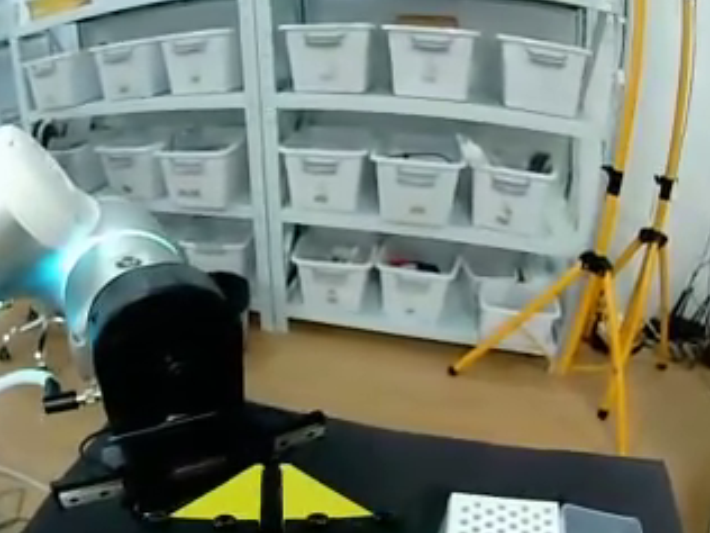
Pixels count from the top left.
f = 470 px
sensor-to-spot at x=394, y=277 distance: 1.74 m.
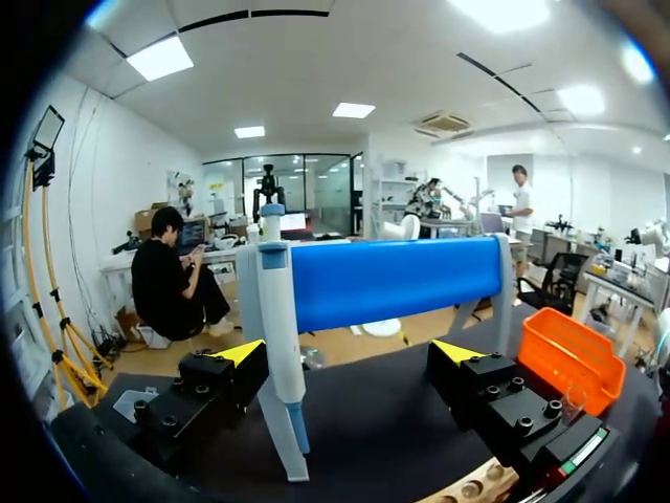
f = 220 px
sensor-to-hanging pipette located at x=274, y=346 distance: 0.14 m.
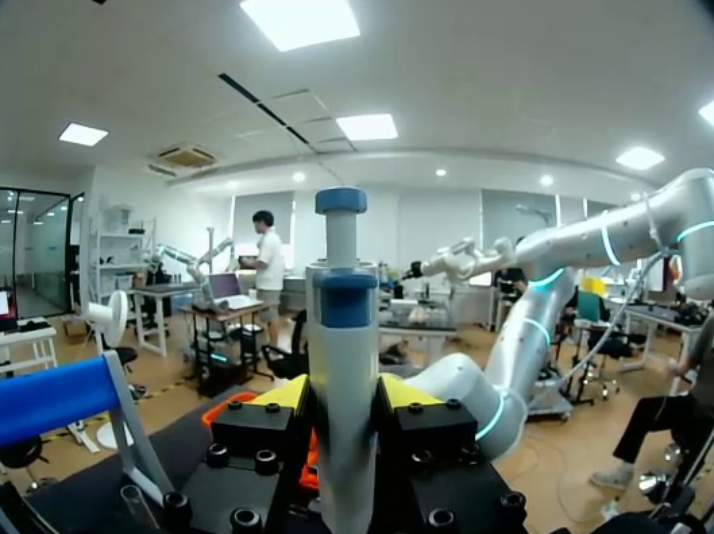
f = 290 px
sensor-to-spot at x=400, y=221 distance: 5.04 m.
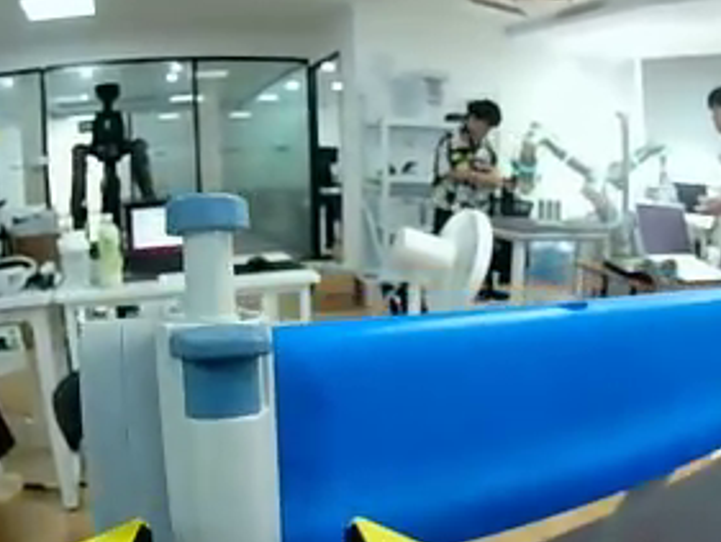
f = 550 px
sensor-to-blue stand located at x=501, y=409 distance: 0.16 m.
